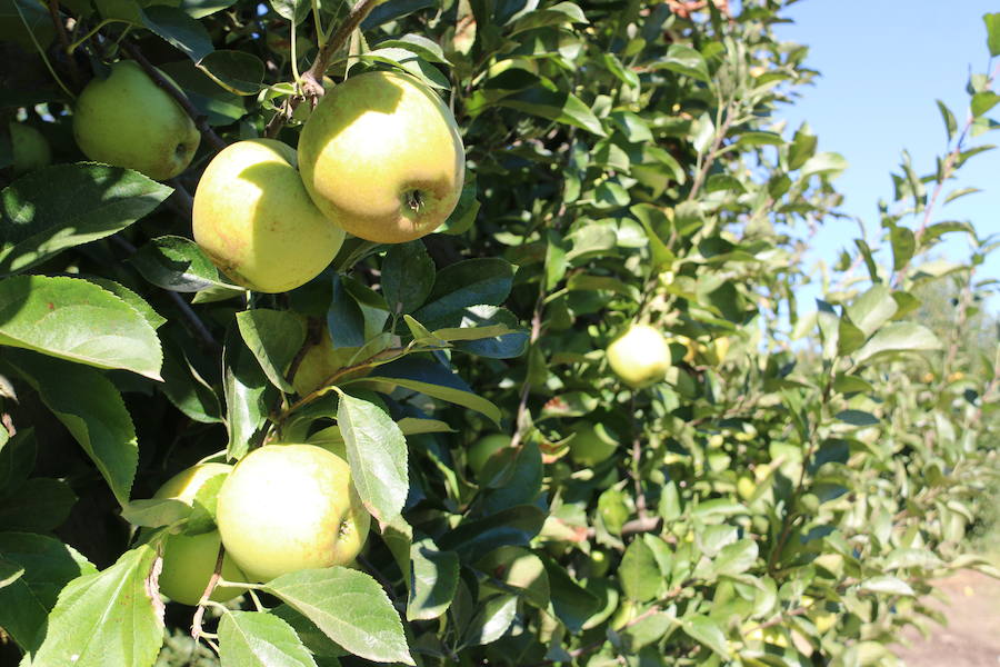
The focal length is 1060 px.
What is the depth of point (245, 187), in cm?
44.9
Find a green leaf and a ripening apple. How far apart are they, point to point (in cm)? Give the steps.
Green leaf: at (432, 384), depth ≈ 53.8 cm
Ripening apple: at (383, 158), depth ≈ 42.5 cm
Offset across the image ≈ 9.7 cm
Depth offset = 53.8 - 42.5 = 11.3 cm
Straight-line distance = √(offset across the image² + depth offset²) = √(9.7² + 11.3²) = 14.9 cm
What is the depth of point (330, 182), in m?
0.429
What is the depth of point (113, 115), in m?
0.519
